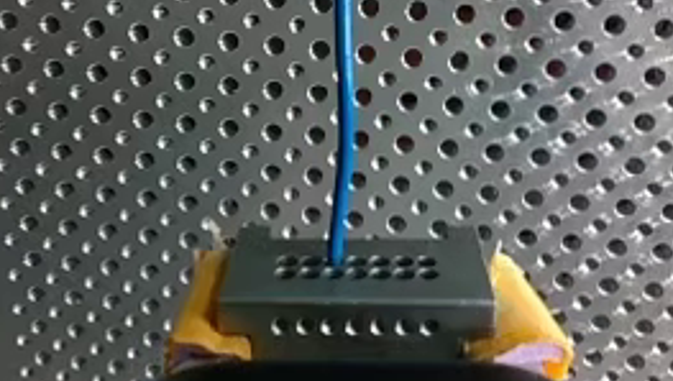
[request] Find the difference in distance from the camera, the spot at pixel column 635, row 118 versus the spot at pixel column 372, row 374.
[reply] 0.245m.
[request] What is the depth value of the connector near column 356, row 290?
[reply] 0.114m.
[request] Is the camera more than 0.72m away from the spot at pixel column 239, row 157?
[reply] No.
[request] What's the range from the camera to the spot at pixel column 364, row 359?
[reply] 0.117m.
[request] Estimate how far from the lens the spot at pixel column 159, row 320 is.
[reply] 0.399m.
[request] What depth does the camera see the spot at pixel column 154, row 126 at?
[reply] 0.355m.
